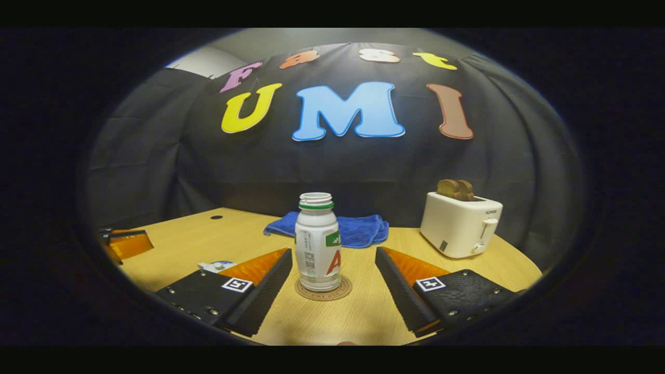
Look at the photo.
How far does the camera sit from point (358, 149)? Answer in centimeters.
48.4 cm

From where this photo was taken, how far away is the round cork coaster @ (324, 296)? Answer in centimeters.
20.5 cm

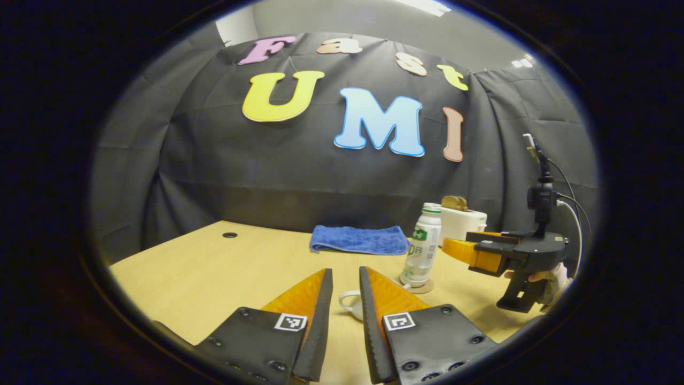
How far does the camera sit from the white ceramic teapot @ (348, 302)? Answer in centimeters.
26.2 cm

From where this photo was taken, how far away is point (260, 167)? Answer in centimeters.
59.5 cm

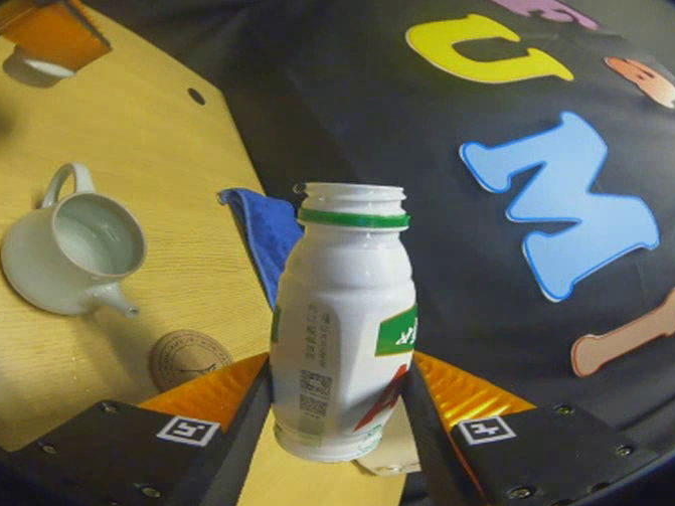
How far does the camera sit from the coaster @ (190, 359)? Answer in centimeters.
20.7 cm

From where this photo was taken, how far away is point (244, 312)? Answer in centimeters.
30.2 cm

